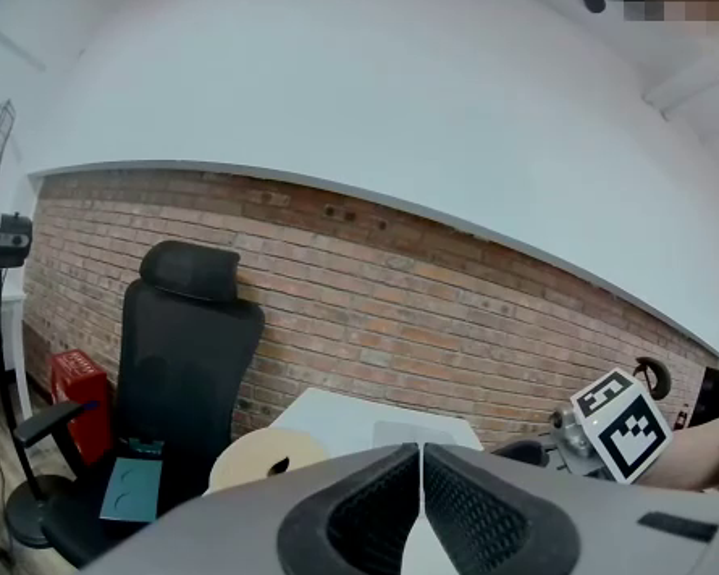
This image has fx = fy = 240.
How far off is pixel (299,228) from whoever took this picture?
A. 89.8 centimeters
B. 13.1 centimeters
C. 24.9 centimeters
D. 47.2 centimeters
A. 89.8 centimeters
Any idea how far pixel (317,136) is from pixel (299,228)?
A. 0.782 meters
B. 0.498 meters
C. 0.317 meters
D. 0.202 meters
C. 0.317 meters
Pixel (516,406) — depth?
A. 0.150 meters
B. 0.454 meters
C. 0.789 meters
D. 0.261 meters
C. 0.789 meters
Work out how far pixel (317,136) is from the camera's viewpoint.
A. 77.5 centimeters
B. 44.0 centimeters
A. 77.5 centimeters
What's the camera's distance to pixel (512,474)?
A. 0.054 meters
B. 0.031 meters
A. 0.054 meters
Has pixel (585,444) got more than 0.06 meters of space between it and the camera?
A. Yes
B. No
A. Yes
